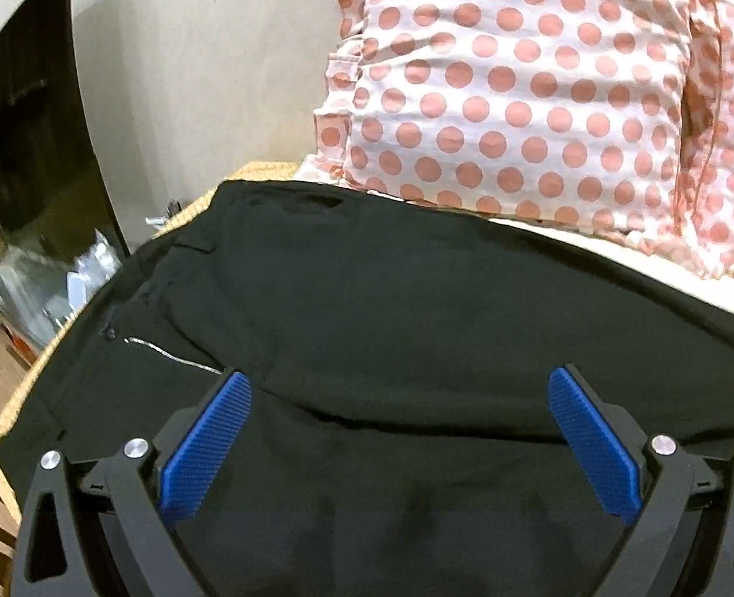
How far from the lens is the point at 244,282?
29.6 centimetres

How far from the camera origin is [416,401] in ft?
0.658

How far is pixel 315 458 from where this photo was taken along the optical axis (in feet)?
0.599

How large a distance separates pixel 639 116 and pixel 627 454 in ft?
1.258

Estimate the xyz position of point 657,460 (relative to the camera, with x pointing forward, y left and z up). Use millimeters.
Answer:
(53, -61, -37)

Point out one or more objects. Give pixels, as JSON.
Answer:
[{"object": "dark doorway", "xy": [28, 140]}]

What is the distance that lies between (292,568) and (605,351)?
0.234m

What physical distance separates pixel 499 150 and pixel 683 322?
0.804 ft

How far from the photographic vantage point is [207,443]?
0.274 ft

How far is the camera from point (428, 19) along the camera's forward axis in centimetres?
29.1

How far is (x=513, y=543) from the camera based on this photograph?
145 mm

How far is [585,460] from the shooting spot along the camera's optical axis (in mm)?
78

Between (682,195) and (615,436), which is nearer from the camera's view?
(615,436)

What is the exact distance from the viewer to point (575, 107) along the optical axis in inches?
11.17

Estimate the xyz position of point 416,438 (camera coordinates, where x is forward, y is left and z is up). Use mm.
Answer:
(197, -27, -82)

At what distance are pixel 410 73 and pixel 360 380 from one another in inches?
12.10

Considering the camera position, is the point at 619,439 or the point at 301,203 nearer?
the point at 619,439

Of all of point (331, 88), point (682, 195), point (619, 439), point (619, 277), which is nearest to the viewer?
point (619, 439)
